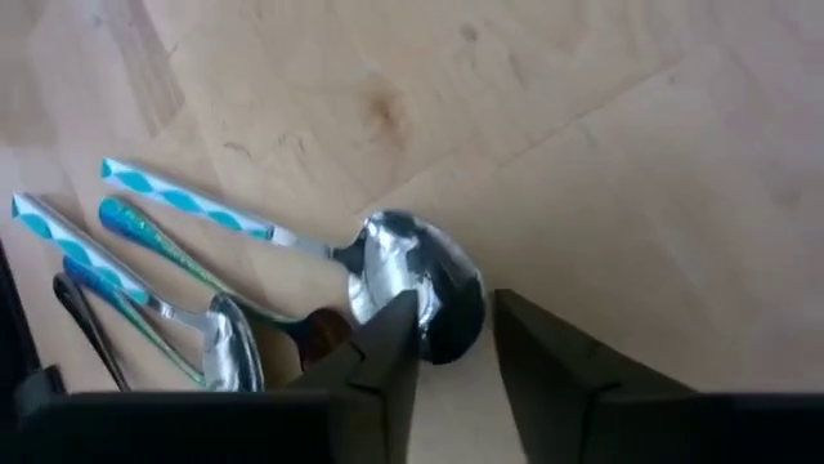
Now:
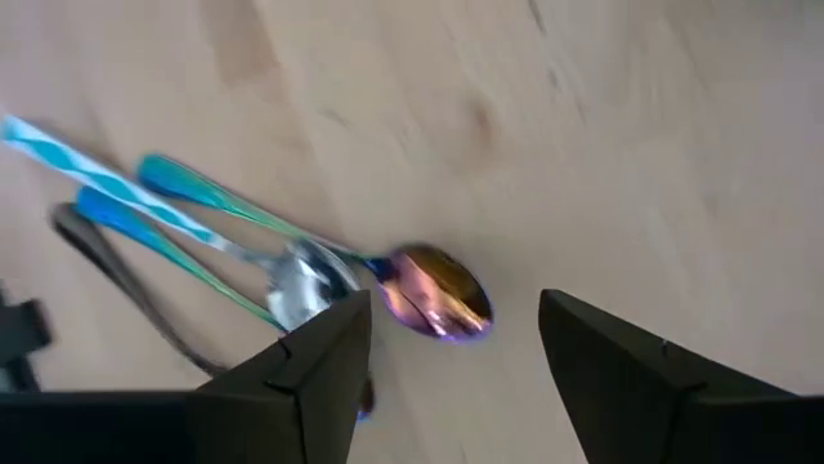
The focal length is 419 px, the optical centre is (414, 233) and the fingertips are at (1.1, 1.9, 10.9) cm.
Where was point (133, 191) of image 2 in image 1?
[87, 254]
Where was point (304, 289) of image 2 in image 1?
[223, 356]
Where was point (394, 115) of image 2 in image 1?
[291, 133]
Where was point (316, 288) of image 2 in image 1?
[231, 356]
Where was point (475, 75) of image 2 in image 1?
[372, 58]
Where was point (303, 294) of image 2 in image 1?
[222, 361]
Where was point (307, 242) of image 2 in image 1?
[226, 305]
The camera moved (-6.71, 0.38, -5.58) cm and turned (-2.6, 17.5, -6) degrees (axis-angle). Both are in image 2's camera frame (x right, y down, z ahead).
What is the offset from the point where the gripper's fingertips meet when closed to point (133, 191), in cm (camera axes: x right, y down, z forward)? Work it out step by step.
Match in image 1: (87, 254)
Lens distortion: small
Corrected for the turn = (87, 254) rotated by (2.6, -17.5, 6) degrees = (-195, 183)
Shift in x = -195 − 133 = -328 px
Pixels from centre = -195 − 414 = -609 px
Depth = (focal length × move right − pixels from centre × move ahead) / shift = (419 × (-6.71) − (-609) × (-5.58)) / (-328) = (-2811.49 − 3398.22) / (-328) = -6209.71 / (-328) = 18.9 cm
Right of the camera ≈ -12.9 cm
Down from the camera ≈ -1.9 cm
From the fingertips = (right, down, depth) − fingertips = (-12.9, -1.9, 18.9) − (1.1, 1.9, 10.9) = (-14.0, -3.8, 8.0) cm
Between the fingers? no
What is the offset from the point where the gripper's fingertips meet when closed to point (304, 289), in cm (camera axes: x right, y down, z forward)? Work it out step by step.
Match in image 1: (223, 356)
Lens distortion: small
Corrected for the turn = (223, 356) rotated by (2.6, -17.5, 6) degrees = (26, 328)
Shift in x = 26 − 304 = -278 px
Pixels from centre = 26 − 414 = -388 px
Depth = (focal length × move right − pixels from centre × move ahead) / shift = (419 × (-6.71) − (-388) × (-5.58)) / (-278) = (-2811.49 − 2165.04) / (-278) = -4976.53 / (-278) = 17.9 cm
Right of the camera = (x − centre x) × depth / focal length = (304 − 414) × 17.9 / 419 = -4.7 cm
Down from the camera = (y − centre y) × depth / focal length = (289 − 233) × 17.9 / 419 = 2.4 cm
From the fingertips = (right, down, depth) − fingertips = (-4.7, 2.4, 17.9) − (1.1, 1.9, 10.9) = (-5.8, 0.5, 7.0) cm
Between the fingers? no
